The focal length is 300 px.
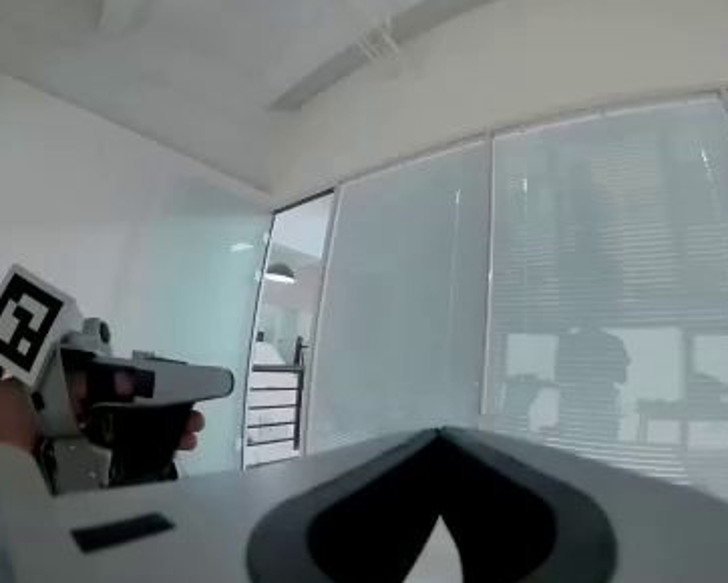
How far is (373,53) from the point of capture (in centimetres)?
206.4

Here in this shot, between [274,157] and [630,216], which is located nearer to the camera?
[630,216]

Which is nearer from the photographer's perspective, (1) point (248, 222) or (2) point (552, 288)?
(2) point (552, 288)

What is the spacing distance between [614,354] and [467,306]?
65.5cm

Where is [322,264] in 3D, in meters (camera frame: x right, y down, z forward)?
(-0.278, -0.180, 2.095)

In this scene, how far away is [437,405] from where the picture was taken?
4.324 feet

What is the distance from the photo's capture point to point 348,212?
2048 millimetres

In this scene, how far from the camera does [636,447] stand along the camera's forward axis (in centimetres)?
71.1

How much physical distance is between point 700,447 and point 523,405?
2.256ft

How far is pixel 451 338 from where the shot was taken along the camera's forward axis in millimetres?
1331

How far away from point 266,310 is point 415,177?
1890 mm

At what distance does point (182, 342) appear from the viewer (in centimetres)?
237.6

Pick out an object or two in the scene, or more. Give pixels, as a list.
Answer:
- point (439, 433)

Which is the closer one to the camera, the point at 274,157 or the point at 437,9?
the point at 437,9

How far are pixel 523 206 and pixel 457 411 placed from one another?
97.3cm

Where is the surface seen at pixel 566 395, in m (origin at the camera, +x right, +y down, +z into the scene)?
(0.731, 0.406, 0.933)

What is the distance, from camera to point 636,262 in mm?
815

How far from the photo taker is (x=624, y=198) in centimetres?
87.2
